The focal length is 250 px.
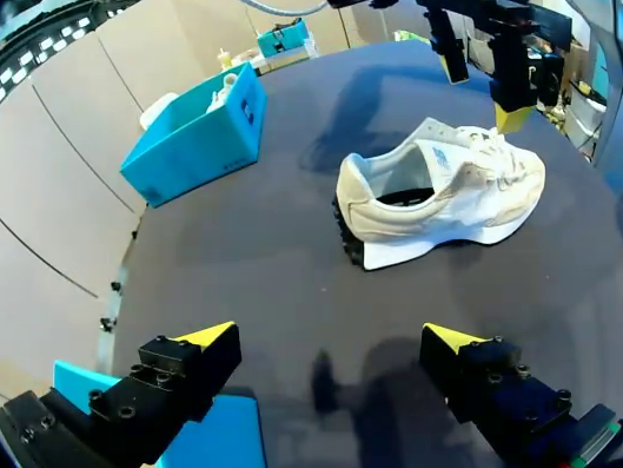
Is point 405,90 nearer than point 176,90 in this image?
Yes

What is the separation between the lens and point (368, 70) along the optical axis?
61.6cm

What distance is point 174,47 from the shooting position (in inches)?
67.00

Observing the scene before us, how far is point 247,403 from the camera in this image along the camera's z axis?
22.2 centimetres

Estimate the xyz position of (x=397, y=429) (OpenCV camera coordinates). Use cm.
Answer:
(7.7, 18.6, 17.1)

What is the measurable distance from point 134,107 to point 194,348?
2.687 meters

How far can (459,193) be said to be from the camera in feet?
0.623

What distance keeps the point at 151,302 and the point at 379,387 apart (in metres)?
0.380

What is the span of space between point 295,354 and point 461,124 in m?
0.463

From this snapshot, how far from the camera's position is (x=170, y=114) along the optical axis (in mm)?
632

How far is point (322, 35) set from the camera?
5.758 ft

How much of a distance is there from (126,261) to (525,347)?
2.443m

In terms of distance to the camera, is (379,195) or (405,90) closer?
(379,195)

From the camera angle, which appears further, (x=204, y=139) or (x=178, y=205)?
(x=178, y=205)

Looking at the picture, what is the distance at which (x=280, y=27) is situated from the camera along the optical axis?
4.210 feet

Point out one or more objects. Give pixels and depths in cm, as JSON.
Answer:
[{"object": "sneaker", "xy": [445, 192], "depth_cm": 19.0}]

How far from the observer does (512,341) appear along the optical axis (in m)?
0.175

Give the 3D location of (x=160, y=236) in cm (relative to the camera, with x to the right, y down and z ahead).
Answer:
(-31.4, 0.5, 45.0)
